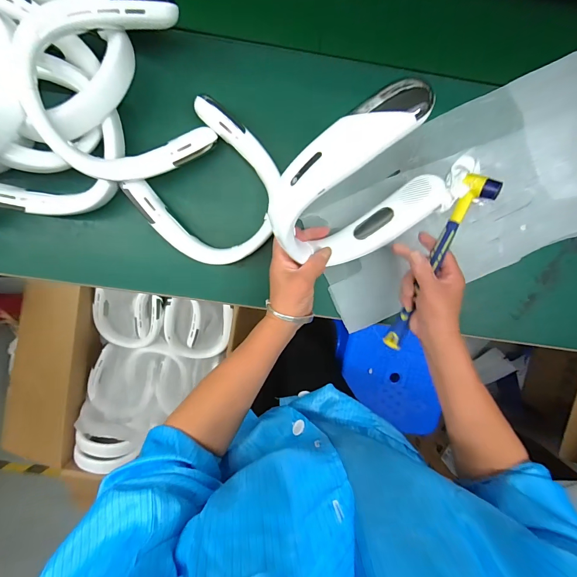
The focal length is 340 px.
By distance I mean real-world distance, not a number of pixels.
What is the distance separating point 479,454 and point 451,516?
0.566 feet

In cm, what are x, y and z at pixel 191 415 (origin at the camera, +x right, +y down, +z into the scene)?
(-11.1, 14.4, 38.8)

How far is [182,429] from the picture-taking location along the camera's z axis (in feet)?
1.240

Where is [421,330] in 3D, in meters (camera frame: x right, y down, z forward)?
(0.173, 0.055, 0.445)

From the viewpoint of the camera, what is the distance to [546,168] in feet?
1.752

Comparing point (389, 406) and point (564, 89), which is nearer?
point (564, 89)

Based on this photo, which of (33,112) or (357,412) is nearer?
(33,112)

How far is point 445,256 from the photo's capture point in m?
0.449

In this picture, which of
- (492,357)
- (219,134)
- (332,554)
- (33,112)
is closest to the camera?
(332,554)

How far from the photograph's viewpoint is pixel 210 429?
39.1 centimetres

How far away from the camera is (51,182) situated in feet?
1.710

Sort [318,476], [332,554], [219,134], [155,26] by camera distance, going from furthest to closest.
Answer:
[219,134]
[155,26]
[318,476]
[332,554]

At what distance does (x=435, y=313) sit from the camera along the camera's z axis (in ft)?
1.400

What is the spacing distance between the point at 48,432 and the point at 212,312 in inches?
21.89

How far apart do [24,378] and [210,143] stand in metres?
0.899

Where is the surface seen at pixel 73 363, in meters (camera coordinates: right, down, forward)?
(-0.591, 0.205, 0.937)

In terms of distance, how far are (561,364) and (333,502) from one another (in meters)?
1.280

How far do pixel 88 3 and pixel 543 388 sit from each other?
1557 millimetres

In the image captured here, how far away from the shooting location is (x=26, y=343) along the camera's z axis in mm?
945

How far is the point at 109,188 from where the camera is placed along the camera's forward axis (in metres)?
0.475

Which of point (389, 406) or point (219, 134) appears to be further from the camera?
point (389, 406)

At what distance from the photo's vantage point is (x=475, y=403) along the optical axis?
1.331 feet

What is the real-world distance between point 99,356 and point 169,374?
0.218 metres
